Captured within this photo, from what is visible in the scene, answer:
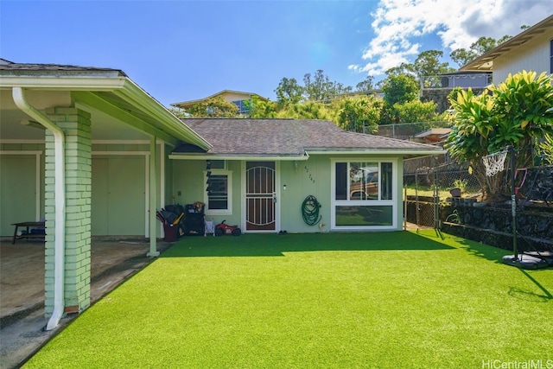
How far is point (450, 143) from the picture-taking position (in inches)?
318

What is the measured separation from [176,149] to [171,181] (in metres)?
0.97

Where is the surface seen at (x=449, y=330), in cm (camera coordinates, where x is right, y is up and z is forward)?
(165, -139, 292)

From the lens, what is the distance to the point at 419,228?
30.3ft

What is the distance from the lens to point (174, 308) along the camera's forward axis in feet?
11.4

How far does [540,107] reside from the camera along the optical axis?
6.39 meters

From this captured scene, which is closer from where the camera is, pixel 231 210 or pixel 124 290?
pixel 124 290

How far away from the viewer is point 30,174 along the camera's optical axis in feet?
26.5

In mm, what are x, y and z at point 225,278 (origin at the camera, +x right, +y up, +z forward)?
(-764, -1399, 4555)

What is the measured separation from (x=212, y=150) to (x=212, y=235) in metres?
2.26

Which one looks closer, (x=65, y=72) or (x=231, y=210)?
(x=65, y=72)

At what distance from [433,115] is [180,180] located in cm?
1880

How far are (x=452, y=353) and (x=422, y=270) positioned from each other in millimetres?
2555

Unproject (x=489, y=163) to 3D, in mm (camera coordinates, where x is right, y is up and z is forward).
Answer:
(4768, 464, 6863)

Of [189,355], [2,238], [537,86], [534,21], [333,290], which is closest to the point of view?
[189,355]

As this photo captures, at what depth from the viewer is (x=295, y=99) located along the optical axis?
27406mm

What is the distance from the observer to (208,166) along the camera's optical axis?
846 cm

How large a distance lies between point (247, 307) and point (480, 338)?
2.29 m

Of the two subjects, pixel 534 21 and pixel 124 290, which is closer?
pixel 124 290

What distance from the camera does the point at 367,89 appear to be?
4509 centimetres

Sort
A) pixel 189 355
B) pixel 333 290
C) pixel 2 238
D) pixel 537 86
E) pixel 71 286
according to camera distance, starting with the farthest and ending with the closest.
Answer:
pixel 2 238
pixel 537 86
pixel 333 290
pixel 71 286
pixel 189 355

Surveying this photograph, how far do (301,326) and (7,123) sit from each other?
616 cm

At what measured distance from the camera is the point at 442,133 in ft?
49.4
